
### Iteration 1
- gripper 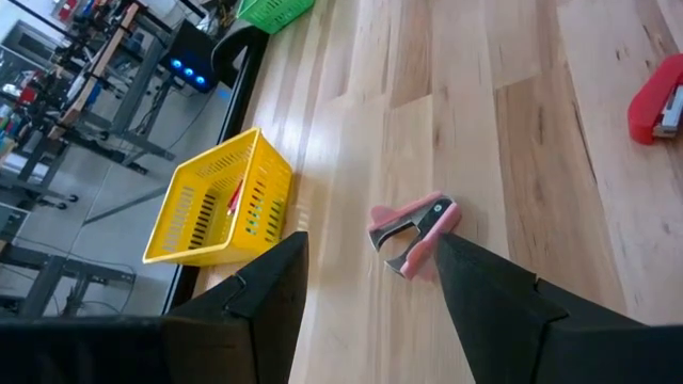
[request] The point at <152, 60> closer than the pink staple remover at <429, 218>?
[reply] no
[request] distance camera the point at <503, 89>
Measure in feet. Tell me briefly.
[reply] Its depth is about 0.7 feet.

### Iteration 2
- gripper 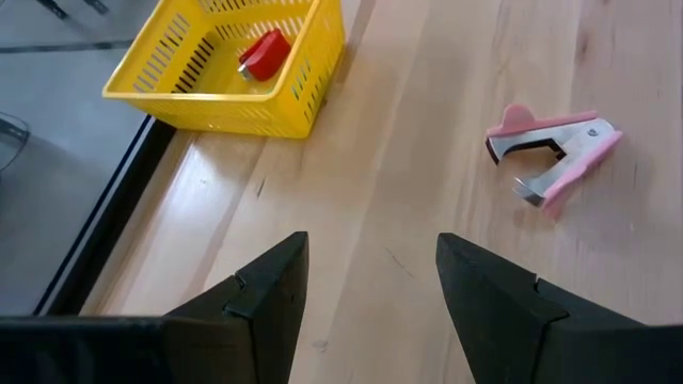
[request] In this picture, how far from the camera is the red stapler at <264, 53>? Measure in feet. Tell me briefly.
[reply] 0.9 feet, roughly.
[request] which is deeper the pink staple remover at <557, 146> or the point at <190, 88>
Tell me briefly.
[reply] My answer is the point at <190, 88>.
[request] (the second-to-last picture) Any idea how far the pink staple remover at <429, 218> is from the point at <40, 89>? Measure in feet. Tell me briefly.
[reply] Roughly 13.0 feet in a straight line.
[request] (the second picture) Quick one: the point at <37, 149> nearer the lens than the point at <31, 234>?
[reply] no
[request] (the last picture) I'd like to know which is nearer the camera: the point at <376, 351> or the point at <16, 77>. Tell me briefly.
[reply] the point at <376, 351>
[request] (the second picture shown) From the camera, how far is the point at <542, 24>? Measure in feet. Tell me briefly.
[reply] Somewhere near 0.7 feet.
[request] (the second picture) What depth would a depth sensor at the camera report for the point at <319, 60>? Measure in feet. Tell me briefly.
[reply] The depth is 0.7 feet.
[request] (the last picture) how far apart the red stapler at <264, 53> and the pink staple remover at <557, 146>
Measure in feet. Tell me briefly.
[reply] roughly 0.7 feet
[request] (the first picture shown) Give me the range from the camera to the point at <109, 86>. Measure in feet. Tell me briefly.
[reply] 10.0 feet or so.
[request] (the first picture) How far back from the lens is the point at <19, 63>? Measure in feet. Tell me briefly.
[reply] I'd estimate 10.1 feet.
